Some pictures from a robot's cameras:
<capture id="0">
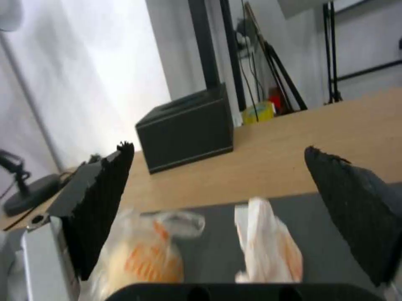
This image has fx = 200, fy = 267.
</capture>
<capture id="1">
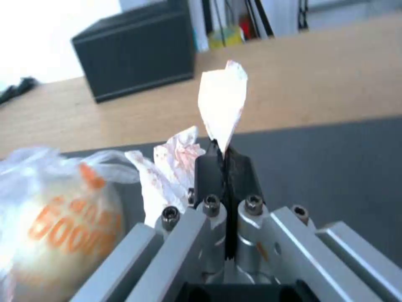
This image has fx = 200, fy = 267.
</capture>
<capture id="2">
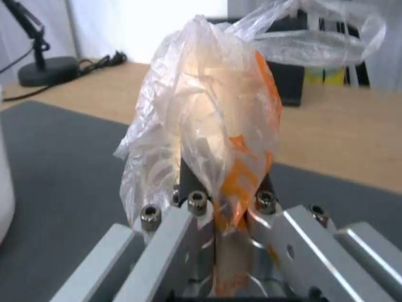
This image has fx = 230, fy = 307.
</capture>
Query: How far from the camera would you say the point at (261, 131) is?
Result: 11.0 cm
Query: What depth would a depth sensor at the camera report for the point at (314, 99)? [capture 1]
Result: 25.8 cm
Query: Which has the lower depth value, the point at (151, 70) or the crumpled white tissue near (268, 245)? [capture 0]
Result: the crumpled white tissue near (268, 245)
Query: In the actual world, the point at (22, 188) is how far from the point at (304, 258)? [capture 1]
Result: 15.6 cm
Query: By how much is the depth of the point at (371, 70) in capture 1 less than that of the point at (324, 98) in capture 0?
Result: 212.8 cm
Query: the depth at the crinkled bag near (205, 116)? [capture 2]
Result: 11.0 cm
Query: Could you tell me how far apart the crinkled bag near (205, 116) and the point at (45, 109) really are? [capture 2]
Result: 40.6 cm
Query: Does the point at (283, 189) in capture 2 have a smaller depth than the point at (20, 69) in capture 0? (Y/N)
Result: Y
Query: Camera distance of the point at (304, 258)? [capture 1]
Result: 6.5 cm
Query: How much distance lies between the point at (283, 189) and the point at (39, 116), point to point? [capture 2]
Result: 38.5 cm
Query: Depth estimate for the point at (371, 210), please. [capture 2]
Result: 20.1 cm
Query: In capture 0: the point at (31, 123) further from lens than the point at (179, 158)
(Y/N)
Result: Y
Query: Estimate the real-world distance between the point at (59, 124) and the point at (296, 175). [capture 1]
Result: 37.7 cm
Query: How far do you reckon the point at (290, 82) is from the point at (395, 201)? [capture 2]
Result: 20.0 cm
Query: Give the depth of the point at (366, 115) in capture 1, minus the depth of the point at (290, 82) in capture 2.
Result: -14.9 cm
